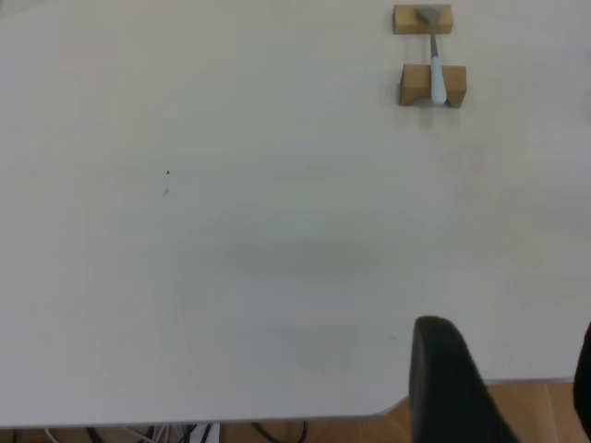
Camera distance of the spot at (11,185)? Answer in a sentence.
It's roughly 22.1 inches from the lens.

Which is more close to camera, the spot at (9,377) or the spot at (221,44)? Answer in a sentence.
It's the spot at (9,377).

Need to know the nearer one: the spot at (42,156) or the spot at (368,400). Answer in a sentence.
It looks like the spot at (368,400) is nearer.

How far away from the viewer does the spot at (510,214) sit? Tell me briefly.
Somewhere near 20.7 inches.

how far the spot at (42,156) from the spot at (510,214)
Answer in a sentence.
The distance is about 18.1 inches.

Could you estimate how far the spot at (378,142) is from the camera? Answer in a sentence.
It's roughly 22.3 inches from the lens.

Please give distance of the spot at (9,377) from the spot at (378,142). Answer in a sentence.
It comes to 15.5 inches.

